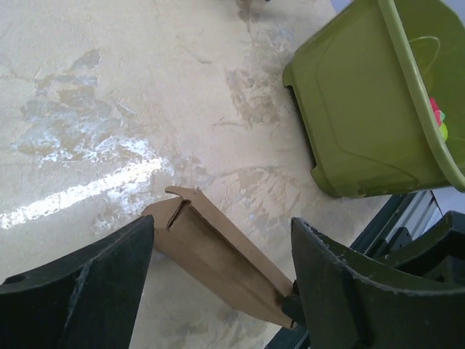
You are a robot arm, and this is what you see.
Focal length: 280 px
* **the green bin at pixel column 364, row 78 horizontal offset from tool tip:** right 15 centimeters
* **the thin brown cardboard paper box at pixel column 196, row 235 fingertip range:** 4 centimeters
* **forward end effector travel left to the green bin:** 21 centimeters
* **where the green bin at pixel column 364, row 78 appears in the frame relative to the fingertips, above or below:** above
